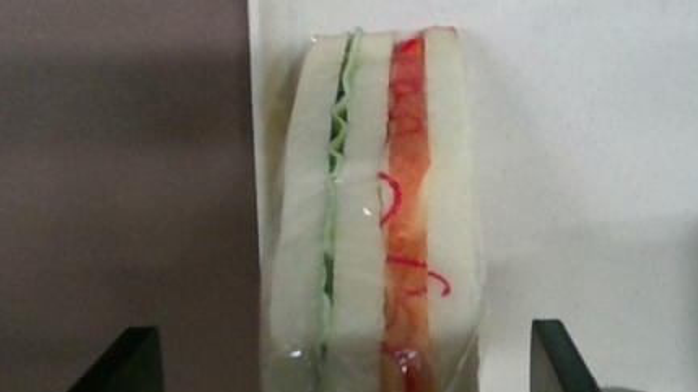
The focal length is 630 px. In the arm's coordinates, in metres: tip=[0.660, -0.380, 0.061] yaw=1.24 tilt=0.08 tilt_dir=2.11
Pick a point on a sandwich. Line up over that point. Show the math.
Sandwich: pixel (378, 265)
Going straight down, the gripper lands at: (385, 327)
Offset right in the picture ≈ -0.001 m
Offset up in the picture ≈ 0.025 m
Picture right, in the arm's axes = (cos(yaw), sin(yaw)) = (cos(1.24), sin(1.24)) = (0.325, 0.946)
Picture up, in the arm's axes = (-sin(yaw), cos(yaw)) = (-0.946, 0.325)
Move = offset right * picture right + offset up * picture up = -0.001 * (0.325, 0.946) + 0.025 * (-0.946, 0.325) = (-0.024, 0.007) m
New position = tip + move = (0.660, -0.380) + (-0.024, 0.007) = (0.636, -0.373) m
Length of the move = sqrt((-0.024)^2 + 0.007^2) = 0.025 m
Lined up already (within 0.02 m)? 0.025 >= 0.02, so no
